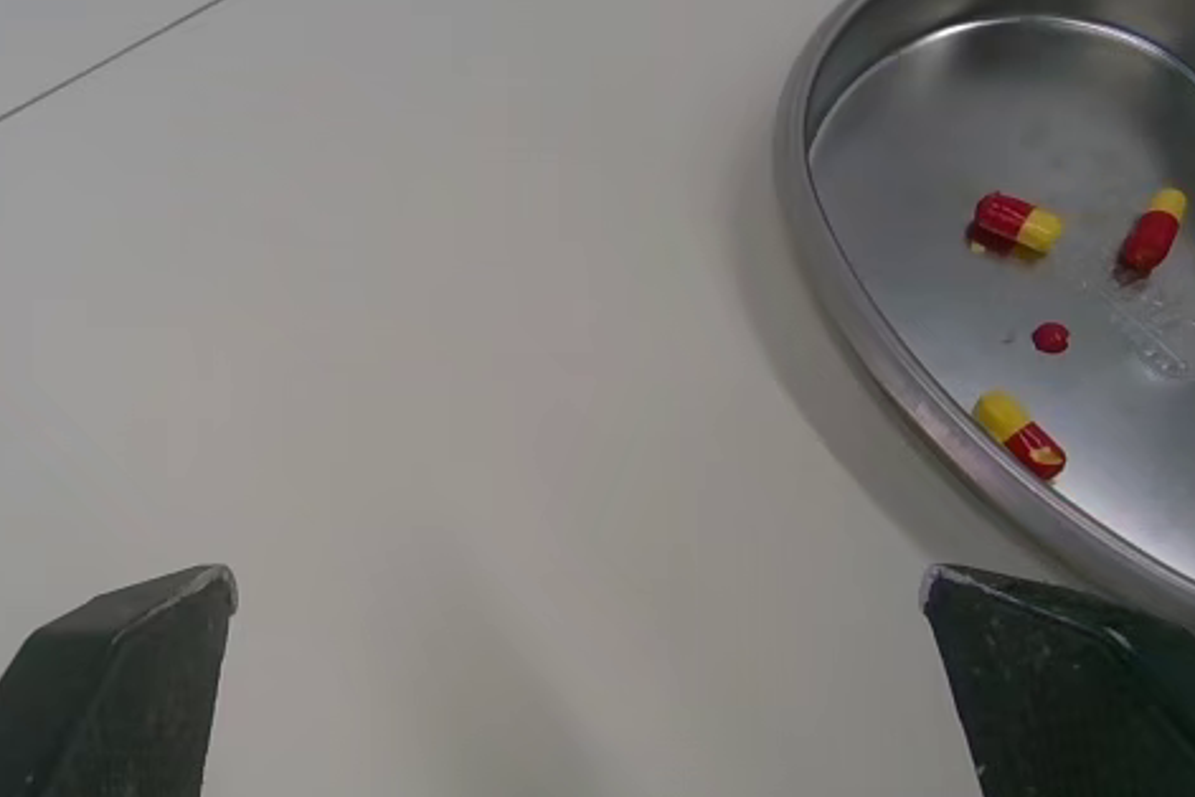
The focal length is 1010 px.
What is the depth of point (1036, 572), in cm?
18.4
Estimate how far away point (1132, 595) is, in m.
0.17
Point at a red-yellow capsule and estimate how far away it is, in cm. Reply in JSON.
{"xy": [995, 412], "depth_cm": 19.4}
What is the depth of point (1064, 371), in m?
0.20
